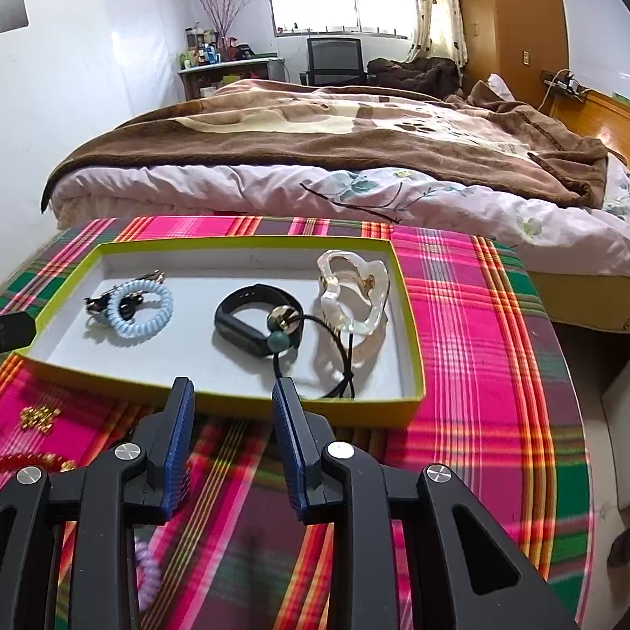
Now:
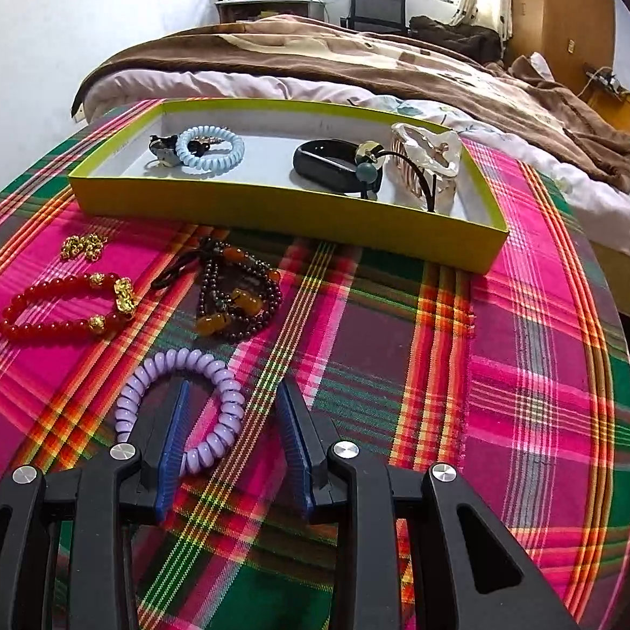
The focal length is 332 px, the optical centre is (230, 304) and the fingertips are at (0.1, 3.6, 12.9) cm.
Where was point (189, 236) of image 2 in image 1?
[120, 416]
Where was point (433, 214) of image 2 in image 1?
[343, 392]
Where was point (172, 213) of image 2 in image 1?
[106, 391]
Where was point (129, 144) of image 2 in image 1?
[69, 301]
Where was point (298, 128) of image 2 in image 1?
[230, 264]
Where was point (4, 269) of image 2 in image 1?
out of view
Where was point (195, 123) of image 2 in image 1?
[132, 265]
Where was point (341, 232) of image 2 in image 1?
[251, 414]
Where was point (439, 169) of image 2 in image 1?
[356, 327]
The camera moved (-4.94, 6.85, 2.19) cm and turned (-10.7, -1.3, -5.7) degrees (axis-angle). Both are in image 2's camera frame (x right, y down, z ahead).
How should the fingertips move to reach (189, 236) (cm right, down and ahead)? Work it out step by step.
Match in image 1: (120, 416)
Lens distortion: too large to triangulate
Depth by eye ≈ 19.5 cm
Right of the camera = (x − centre x) × depth / focal length = (189 − 230) × 19.5 / 332 = -2.4 cm
Down from the camera = (y − centre y) × depth / focal length = (236 − 304) × 19.5 / 332 = -4.0 cm
Offset = (right, down, depth) − fingertips = (-2.4, -4.0, 19.5) − (0.1, 3.6, 12.9) = (-2.5, -7.6, 6.6) cm
Between the fingers? no
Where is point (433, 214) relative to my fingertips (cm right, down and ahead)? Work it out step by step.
Match in image 1: (343, 392)
Lens distortion: too large to triangulate
Depth by eye ≈ 13.7 cm
Right of the camera ≈ 10.0 cm
Down from the camera ≈ -4.5 cm
Offset = (right, down, depth) − fingertips = (10.0, -4.5, 13.7) − (0.1, 3.6, 12.9) = (9.9, -8.1, 0.8) cm
Between the fingers? no
